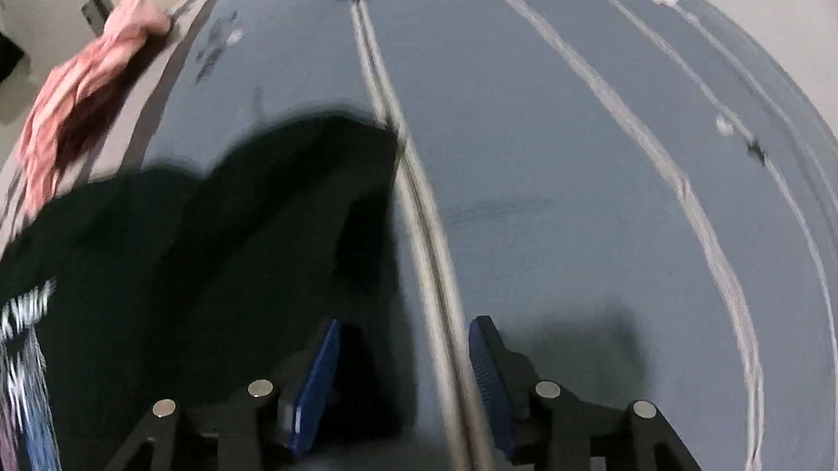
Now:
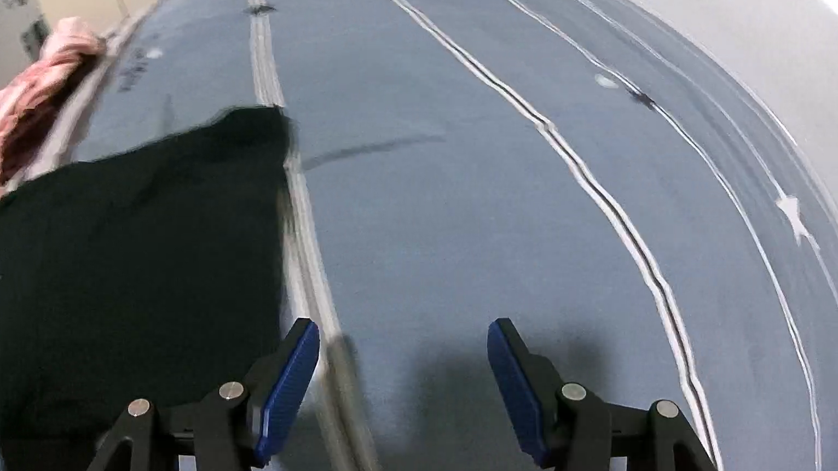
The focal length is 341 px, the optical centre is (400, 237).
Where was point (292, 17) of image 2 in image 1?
[393, 5]
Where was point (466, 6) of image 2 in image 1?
[583, 15]
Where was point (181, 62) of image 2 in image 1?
[267, 46]
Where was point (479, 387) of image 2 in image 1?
hidden
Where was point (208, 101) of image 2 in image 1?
[304, 100]
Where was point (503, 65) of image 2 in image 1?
[633, 97]
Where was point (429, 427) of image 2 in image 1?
out of view
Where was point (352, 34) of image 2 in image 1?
[468, 36]
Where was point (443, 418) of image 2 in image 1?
out of view
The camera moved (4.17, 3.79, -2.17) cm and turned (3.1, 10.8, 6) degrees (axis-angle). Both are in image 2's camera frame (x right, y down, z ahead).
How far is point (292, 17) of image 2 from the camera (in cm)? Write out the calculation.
Match in image 1: (393, 5)
Lens distortion: too large to triangulate
Depth ~ 34.3 cm
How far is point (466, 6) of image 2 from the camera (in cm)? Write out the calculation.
Match in image 1: (583, 15)
Lens distortion: too large to triangulate
Depth ~ 35.8 cm
